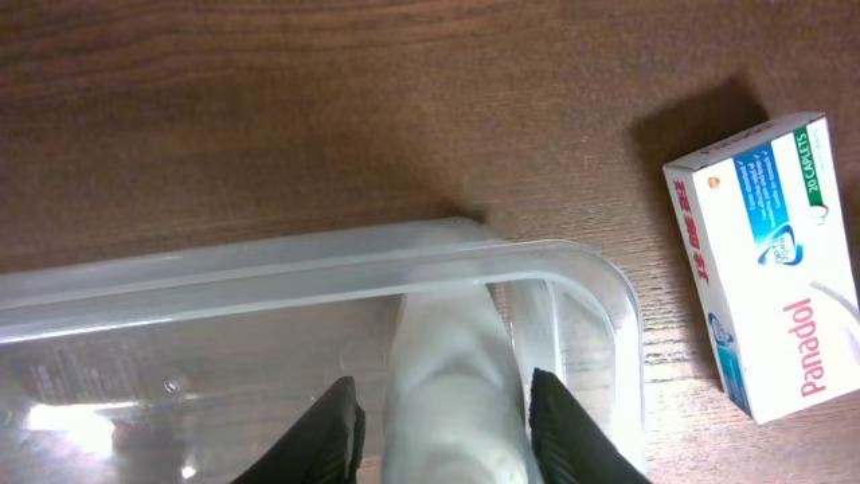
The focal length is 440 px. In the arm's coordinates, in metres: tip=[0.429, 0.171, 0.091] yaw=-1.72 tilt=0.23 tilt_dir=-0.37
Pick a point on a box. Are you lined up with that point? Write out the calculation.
Box: at (754, 192)
Going straight down, the gripper lands at: (425, 400)
Error right in the image ≈ 0.127 m
Error up in the image ≈ 0.038 m
Image right, in the arm's axes = (cos(yaw), sin(yaw)) = (cos(-1.72), sin(-1.72)) = (-0.149, -0.989)
Image up, in the arm's axes = (-sin(yaw), cos(yaw)) = (0.989, -0.149)
Move = error right * image right + error up * image up = 0.127 * (-0.149, -0.989) + 0.038 * (0.989, -0.149) = (0.019, -0.131) m
Target = tip + move = (0.429, 0.171) + (0.019, -0.131) = (0.448, 0.040) m
Distance to move = sqrt(0.019^2 + (-0.131)^2) = 0.132 m
Lined up (within 0.02 m)? 0.132 >= 0.02, so no
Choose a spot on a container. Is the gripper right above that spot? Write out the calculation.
Container: at (175, 350)
Going straight down, the gripper lands at: (425, 400)
Error right in the image ≈ -0.108 m
Error up in the image ≈ -0.033 m, ignoring height (the point only appears above the landing spot because of the viewpoint)
Image right, in the arm's axes = (cos(yaw), sin(yaw)) = (cos(-1.72), sin(-1.72)) = (-0.149, -0.989)
Image up, in the arm's axes = (-sin(yaw), cos(yaw)) = (0.989, -0.149)
Move = error right * image right + error up * image up = -0.108 * (-0.149, -0.989) + (-0.033) * (0.989, -0.149) = (-0.017, 0.112) m
Target = tip + move = (0.429, 0.171) + (-0.017, 0.112) = (0.412, 0.283) m
Distance to move = sqrt((-0.017)^2 + 0.112^2) = 0.113 m
Lined up (within 0.02 m)? 0.113 >= 0.02, so no
